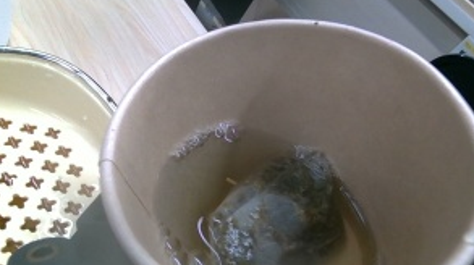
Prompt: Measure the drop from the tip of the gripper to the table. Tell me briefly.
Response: I'd estimate 19 cm.

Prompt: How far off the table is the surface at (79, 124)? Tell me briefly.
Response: Its height is 11 cm.

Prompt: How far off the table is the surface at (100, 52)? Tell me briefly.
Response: Its height is 0 cm.

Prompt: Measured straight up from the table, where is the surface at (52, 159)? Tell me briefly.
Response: Its height is 10 cm.

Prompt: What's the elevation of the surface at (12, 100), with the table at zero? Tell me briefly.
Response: It's 11 cm up.

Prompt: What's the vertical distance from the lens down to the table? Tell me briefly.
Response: The camera is at 26 cm.

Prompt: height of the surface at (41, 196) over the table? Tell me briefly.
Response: It's 10 cm up.

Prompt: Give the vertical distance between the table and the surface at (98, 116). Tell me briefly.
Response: It's 12 cm up.

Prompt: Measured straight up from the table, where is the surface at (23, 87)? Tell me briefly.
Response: It's 12 cm up.

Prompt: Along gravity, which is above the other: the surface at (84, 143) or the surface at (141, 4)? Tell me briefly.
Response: It's the surface at (84, 143).

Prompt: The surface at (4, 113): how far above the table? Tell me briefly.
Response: It's 10 cm up.

